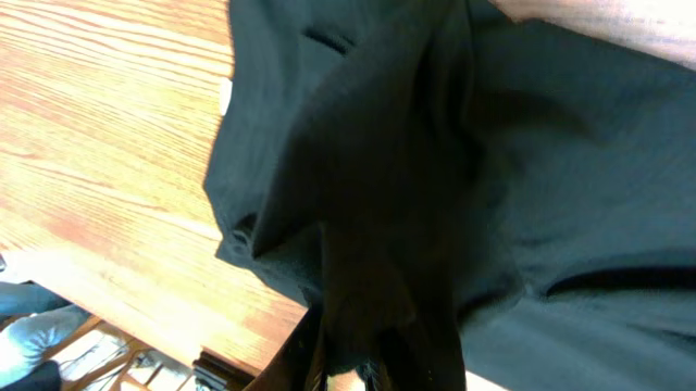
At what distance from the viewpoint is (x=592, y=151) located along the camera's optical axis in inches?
6.71

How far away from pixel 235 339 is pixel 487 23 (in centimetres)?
38.5

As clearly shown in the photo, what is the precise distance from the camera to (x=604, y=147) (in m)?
0.168

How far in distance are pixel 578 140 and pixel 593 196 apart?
3.3 centimetres

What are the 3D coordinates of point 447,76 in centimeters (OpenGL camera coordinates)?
(5.0, 6.1, -18.0)

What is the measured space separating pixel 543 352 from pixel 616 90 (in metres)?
0.174

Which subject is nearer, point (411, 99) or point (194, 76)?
point (411, 99)

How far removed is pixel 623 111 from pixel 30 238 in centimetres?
65.7

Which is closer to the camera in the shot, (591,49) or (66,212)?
(591,49)

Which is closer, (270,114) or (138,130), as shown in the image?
(270,114)

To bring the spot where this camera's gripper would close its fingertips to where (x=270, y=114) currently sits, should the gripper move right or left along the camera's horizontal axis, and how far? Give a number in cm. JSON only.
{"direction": "left", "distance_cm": 5.2}

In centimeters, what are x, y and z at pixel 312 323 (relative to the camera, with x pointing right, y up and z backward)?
(-0.8, -2.9, -7.9)

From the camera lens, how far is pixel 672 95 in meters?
0.151

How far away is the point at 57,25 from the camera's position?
0.280m

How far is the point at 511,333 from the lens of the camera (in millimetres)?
237

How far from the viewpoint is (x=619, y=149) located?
0.547 ft

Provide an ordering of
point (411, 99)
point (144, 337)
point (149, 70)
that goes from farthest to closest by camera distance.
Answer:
point (144, 337)
point (149, 70)
point (411, 99)

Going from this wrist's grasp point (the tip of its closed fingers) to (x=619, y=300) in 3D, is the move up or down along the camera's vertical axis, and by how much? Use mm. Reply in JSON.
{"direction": "down", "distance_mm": 25}

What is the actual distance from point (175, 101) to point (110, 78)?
0.222 ft

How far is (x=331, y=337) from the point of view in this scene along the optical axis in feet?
0.266

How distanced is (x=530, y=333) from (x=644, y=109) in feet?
0.498

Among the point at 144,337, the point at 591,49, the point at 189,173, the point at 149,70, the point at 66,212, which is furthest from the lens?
the point at 144,337

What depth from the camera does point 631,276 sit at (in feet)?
0.632

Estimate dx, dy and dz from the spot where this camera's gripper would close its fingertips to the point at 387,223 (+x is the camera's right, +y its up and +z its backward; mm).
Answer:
(24, 18, -118)

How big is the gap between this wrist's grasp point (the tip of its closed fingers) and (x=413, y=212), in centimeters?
12.7

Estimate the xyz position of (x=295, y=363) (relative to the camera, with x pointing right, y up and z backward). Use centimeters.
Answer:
(-1.0, -2.9, -6.2)

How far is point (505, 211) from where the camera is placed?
0.199 m
